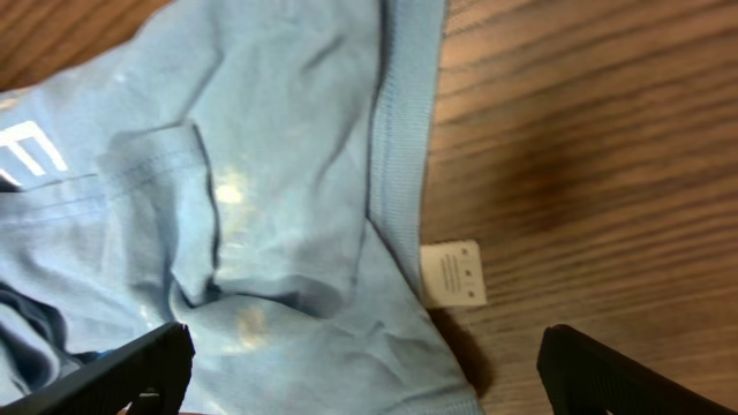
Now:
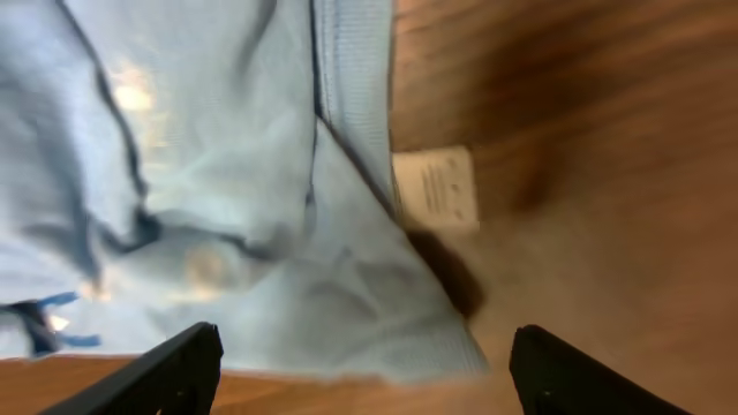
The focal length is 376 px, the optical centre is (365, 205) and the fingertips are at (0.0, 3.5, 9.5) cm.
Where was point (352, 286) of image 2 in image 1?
[381, 356]
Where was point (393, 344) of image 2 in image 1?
[415, 413]
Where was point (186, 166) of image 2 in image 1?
[259, 246]
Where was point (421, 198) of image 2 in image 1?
[440, 281]
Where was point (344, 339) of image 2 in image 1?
[372, 405]
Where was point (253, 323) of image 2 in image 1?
[292, 384]
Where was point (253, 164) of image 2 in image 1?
[312, 248]
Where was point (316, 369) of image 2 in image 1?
out of view
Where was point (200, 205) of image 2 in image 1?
[263, 276]
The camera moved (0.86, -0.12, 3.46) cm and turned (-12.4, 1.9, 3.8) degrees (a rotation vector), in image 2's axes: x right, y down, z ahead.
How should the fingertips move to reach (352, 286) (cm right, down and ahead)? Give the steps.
In image 1: (381, 356)
Lens distortion: small
Without the rotation = (381, 356) rotated by (12.4, -1.9, -3.8) degrees = (375, 267)
Shift in x = 375 - 352 = 23 px
Pixels from centre = 375 - 365 = 10 px
Depth = (focal length * move right - pixels from centre * move ahead) / shift = (376 * 0.86 - 10 * 3.46) / 23 = (323.36 - 34.6) / 23 = 288.76 / 23 = 12.6 cm
Right of the camera = (x - centre x) * depth / focal length = (352 - 365) * 12.6 / 376 = -0.4 cm
Down from the camera = (y - centre y) * depth / focal length = (286 - 205) * 12.6 / 376 = 2.7 cm
From the fingertips = (right, down, depth) - fingertips = (-0.4, 2.7, 12.6) - (0.0, 3.5, 9.5) = (-0.4, -0.8, 3.1) cm
Would closing now pinch that exact spot? no
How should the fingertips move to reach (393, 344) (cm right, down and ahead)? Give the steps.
In image 1: (415, 413)
Lens distortion: small
Without the rotation = (415, 413) rotated by (12.4, -1.9, -3.8) degrees = (408, 313)
Shift in y = 313 - 344 = -31 px
Pixels from centre = 313 - 205 = 108 px
Depth = (focal length * move down - pixels from centre * move ahead) / shift = (376 * (-0.12) - 108 * 3.46) / (-31) = (-45.12 - 373.68) / (-31) = -418.8 / (-31) = 13.5 cm
Right of the camera = (x - centre x) * depth / focal length = (393 - 365) * 13.5 / 376 = 1.0 cm
Down from the camera = (y - centre y) * depth / focal length = (344 - 205) * 13.5 / 376 = 5.0 cm
From the fingertips = (right, down, depth) - fingertips = (1.0, 5.0, 13.5) - (0.0, 3.5, 9.5) = (1.0, 1.5, 4.0) cm
Would closing now pinch that exact spot? no
